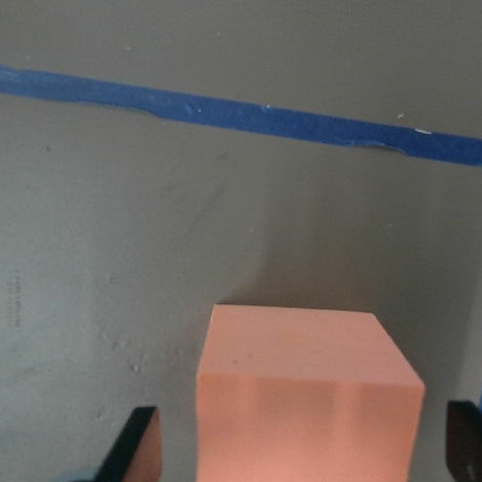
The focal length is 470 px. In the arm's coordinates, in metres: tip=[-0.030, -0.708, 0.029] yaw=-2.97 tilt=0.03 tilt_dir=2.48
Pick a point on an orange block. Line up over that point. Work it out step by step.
Orange block: pixel (311, 396)
Where the gripper would land: (300, 414)
Error right in the picture: about 0.001 m
Error up in the picture: about 0.021 m
Picture right, in the arm's axes = (cos(yaw), sin(yaw)) = (cos(-2.97), sin(-2.97)) = (-0.985, -0.171)
Picture up, in the arm's axes = (-sin(yaw), cos(yaw)) = (0.171, -0.985)
Move = error right * picture right + error up * picture up = 0.001 * (-0.985, -0.171) + 0.021 * (0.171, -0.985) = (0.003, -0.021) m
Goal = tip + move = (-0.030, -0.708) + (0.003, -0.021) = (-0.027, -0.729) m
Length of the move = sqrt(0.003^2 + (-0.021)^2) = 0.021 m
Already lined up (within 0.02 m)? 0.021 >= 0.02, so no
